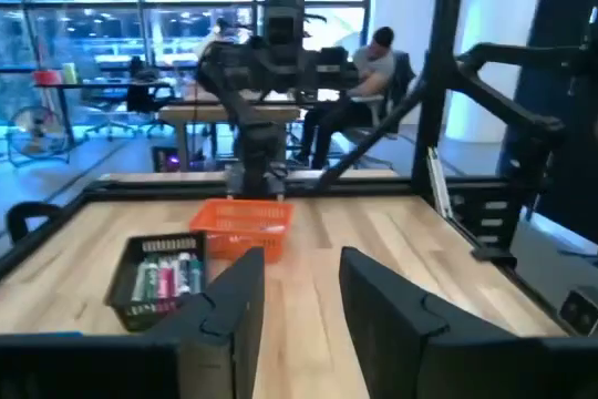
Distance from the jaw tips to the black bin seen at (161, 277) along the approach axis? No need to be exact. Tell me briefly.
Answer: Approx. 322 millimetres.
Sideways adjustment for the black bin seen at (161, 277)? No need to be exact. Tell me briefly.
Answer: Best guess: 160 millimetres to the left.
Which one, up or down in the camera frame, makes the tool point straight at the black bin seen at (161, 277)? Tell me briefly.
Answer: In the picture, down.
